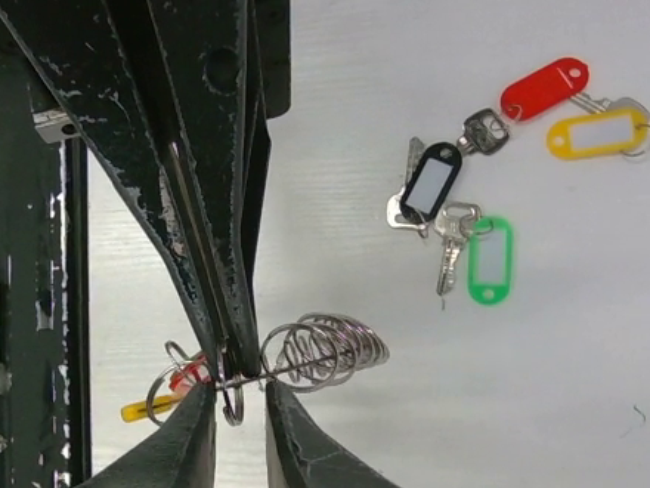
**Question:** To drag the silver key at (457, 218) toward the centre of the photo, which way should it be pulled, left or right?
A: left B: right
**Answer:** A

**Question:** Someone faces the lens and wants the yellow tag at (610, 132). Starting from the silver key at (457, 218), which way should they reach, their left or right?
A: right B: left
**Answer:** B

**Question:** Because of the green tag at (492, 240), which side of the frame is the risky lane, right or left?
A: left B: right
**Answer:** B

